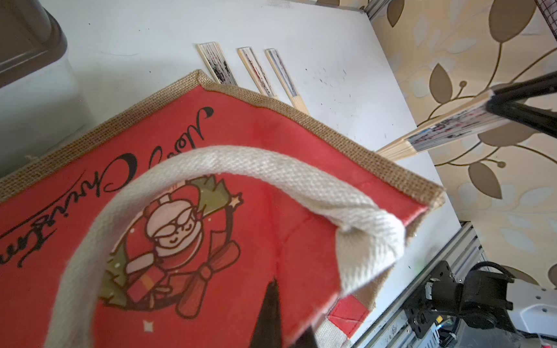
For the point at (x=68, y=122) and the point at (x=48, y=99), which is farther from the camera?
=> The point at (x=68, y=122).
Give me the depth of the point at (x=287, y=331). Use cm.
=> 7.0 cm.
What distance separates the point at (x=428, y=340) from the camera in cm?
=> 44.9 cm.
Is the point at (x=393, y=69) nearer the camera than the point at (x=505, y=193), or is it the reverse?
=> The point at (x=505, y=193).
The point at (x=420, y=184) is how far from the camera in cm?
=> 9.7 cm.
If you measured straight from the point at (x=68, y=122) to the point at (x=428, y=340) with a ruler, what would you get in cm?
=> 70.4 cm.
